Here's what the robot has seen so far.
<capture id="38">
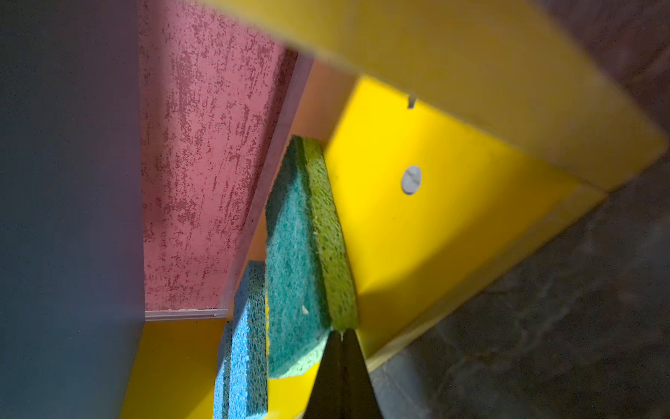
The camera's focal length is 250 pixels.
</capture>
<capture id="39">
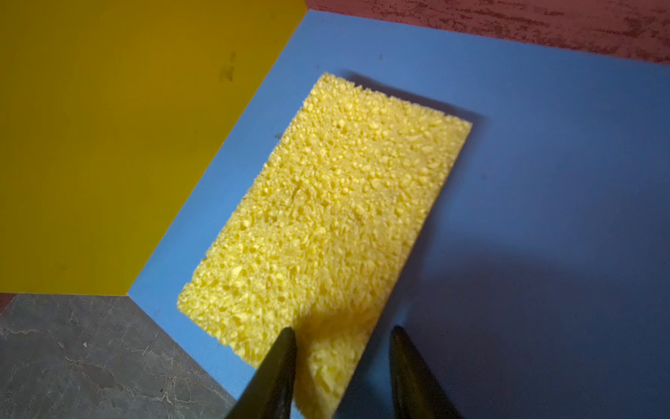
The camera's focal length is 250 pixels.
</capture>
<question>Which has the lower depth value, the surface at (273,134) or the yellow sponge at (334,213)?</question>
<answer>yellow sponge at (334,213)</answer>
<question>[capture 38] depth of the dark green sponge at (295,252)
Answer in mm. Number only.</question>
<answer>127</answer>
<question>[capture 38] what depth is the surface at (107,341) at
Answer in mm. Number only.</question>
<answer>249</answer>
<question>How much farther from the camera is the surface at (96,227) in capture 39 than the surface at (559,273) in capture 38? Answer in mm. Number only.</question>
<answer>57</answer>
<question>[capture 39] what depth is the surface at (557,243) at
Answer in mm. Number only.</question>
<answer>98</answer>
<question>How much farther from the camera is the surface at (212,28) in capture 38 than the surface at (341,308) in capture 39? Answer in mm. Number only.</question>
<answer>199</answer>
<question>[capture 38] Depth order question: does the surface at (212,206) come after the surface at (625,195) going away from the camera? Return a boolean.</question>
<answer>True</answer>
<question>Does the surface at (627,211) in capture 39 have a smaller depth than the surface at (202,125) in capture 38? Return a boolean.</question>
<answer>True</answer>
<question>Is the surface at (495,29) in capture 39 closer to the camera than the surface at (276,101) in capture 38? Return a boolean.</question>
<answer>True</answer>
